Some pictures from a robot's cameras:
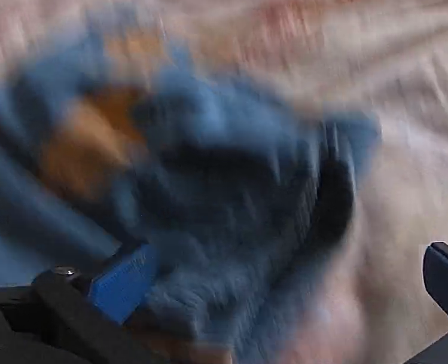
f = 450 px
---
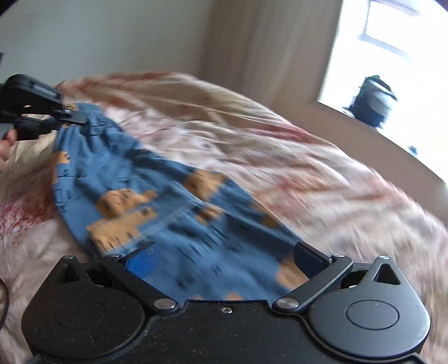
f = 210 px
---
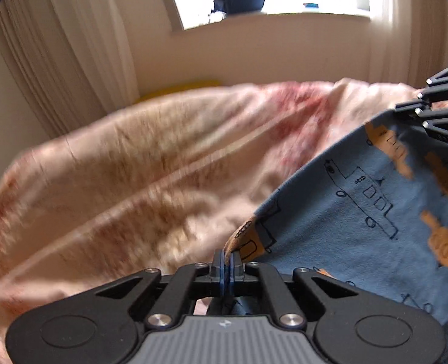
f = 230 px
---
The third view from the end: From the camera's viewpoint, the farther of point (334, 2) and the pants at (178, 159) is point (334, 2).
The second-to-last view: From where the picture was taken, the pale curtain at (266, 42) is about 1.451 m away.
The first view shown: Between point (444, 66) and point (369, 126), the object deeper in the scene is point (444, 66).
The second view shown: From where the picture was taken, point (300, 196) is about 0.308 m away.
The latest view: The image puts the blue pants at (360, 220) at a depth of 0.169 m.
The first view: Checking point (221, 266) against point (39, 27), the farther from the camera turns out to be point (39, 27).
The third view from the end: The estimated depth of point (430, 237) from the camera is 0.176 m.
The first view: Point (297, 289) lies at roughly 0.166 m from the camera.
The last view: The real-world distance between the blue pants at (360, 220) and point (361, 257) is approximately 0.034 m.
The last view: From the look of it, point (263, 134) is 0.253 m from the camera.
